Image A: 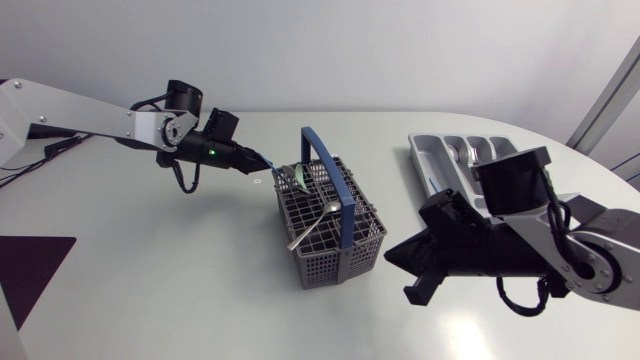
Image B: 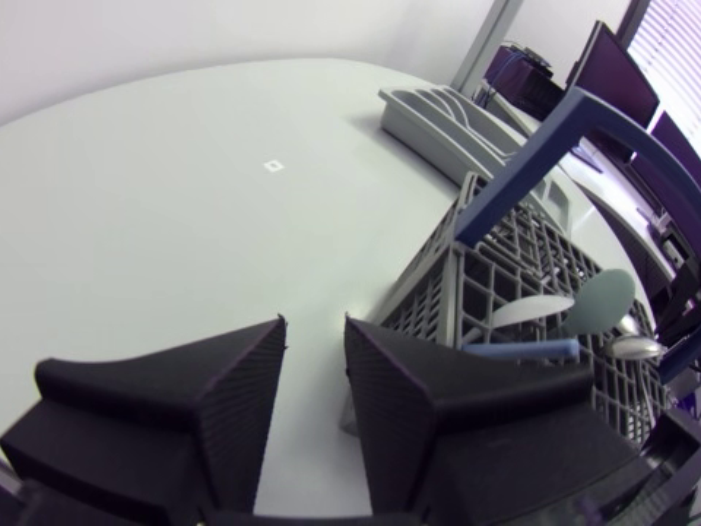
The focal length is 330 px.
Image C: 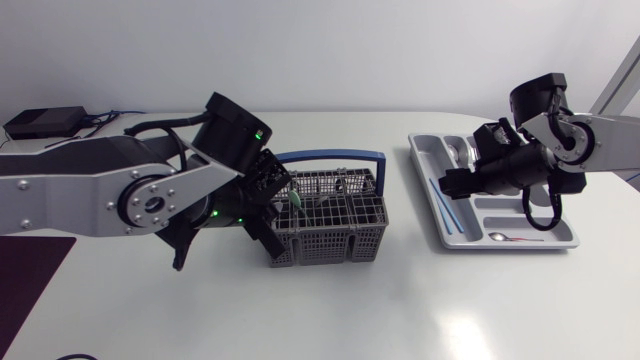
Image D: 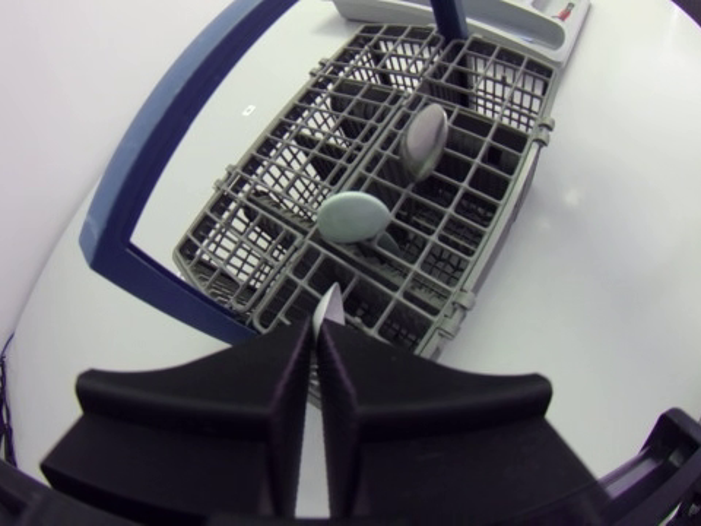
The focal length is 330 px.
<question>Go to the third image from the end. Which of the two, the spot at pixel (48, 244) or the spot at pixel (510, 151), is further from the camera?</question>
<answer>the spot at pixel (510, 151)</answer>
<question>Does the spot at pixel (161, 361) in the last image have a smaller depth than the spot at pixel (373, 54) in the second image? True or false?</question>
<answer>true</answer>
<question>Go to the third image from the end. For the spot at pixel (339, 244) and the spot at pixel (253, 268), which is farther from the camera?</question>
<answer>the spot at pixel (339, 244)</answer>
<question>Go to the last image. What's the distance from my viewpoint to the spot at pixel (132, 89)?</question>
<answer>454 mm</answer>
